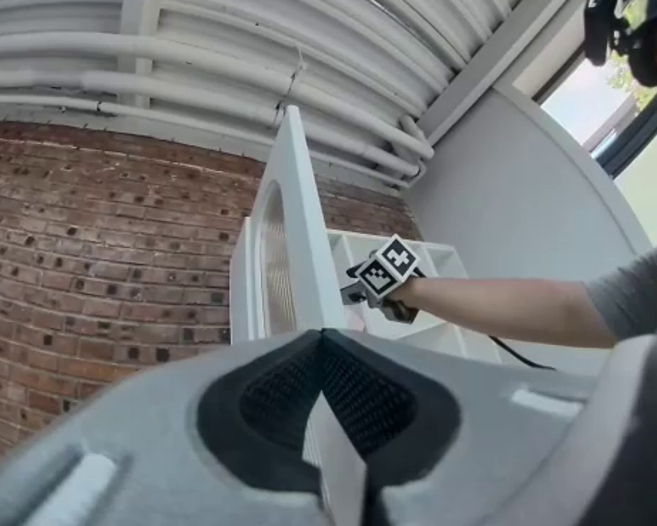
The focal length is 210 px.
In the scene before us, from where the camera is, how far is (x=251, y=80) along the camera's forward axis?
0.618m

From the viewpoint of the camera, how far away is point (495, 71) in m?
0.813

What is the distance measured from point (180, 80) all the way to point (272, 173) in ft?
3.773

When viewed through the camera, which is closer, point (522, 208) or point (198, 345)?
point (198, 345)

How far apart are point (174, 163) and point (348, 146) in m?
0.851

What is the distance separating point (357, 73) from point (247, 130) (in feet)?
2.419

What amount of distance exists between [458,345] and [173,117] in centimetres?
144.6

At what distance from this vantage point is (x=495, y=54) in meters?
0.749

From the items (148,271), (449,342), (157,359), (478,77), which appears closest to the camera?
(157,359)

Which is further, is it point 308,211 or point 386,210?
point 386,210

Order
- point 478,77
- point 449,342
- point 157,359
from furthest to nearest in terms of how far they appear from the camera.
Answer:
point 478,77
point 449,342
point 157,359

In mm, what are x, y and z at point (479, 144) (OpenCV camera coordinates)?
(996, -732, 1093)

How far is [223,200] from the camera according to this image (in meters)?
0.817

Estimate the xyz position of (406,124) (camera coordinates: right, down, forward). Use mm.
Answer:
(578, -980, 1297)

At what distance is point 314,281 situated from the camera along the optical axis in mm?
163

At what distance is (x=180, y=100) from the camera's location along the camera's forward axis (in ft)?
1.956

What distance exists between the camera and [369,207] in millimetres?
1336

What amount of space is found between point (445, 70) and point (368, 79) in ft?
1.942

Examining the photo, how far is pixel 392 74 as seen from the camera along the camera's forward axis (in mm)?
1004

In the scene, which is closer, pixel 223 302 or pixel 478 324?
pixel 478 324

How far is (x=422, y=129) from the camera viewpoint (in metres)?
1.306

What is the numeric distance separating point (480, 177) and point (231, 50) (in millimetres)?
1629

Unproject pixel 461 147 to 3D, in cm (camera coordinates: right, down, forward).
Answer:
(92.4, -76.2, 120.2)
